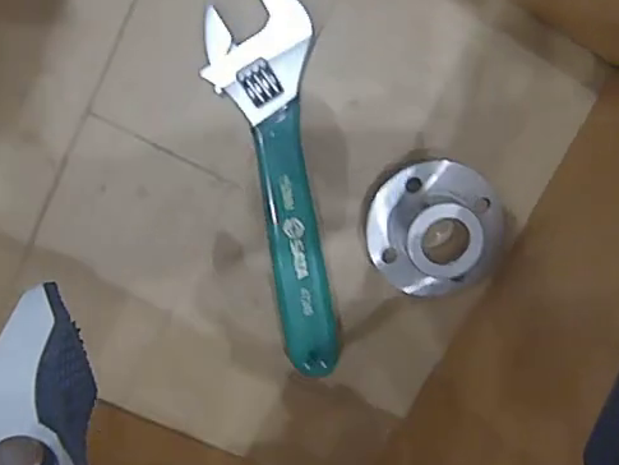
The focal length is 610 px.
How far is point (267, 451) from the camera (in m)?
0.282
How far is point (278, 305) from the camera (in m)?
0.253
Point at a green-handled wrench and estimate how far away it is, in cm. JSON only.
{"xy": [281, 212], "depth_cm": 23.8}
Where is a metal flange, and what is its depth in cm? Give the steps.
Position in the image: (400, 239)
Edge pixels: (366, 237), (505, 217)
Size in the image = √((505 - 366)² + (237 - 217)²) = 140 px
Physical size ≈ 5.7 cm
Distance from the camera = focal length · physical size / size in the image = 610 · 5.7 / 140 = 24.8 cm
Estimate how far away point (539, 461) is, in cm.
18.8
